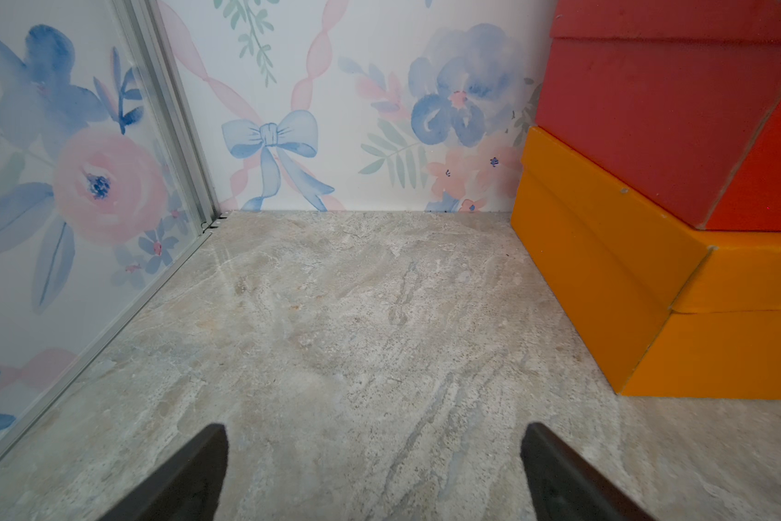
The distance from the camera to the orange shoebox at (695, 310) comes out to 17.3 cm.
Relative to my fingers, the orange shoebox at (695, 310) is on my right.
